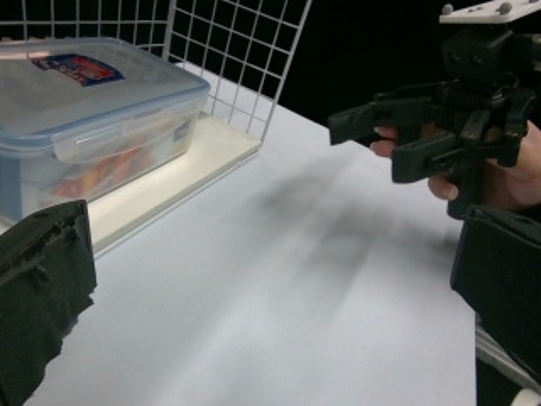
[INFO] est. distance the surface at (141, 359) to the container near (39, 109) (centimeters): 15
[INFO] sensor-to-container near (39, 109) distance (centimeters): 19
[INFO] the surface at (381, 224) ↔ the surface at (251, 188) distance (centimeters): 14
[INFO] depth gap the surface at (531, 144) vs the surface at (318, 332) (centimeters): 4
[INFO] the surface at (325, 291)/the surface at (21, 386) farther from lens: surface at (325, 291)
